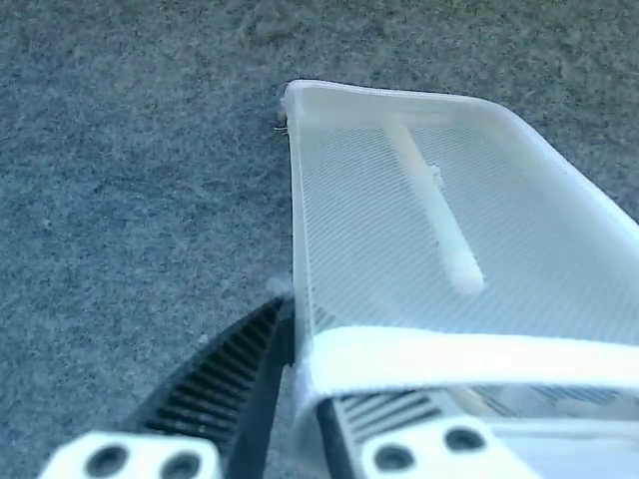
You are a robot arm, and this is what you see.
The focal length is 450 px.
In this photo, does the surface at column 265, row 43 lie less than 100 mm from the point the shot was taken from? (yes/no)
No
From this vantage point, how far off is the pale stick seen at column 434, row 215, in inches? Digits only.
8.6
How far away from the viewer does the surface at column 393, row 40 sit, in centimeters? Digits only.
29.3
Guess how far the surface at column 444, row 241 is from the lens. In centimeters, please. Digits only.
20.7
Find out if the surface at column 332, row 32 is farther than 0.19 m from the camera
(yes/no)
Yes
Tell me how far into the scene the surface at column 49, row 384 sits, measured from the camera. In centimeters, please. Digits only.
24.8
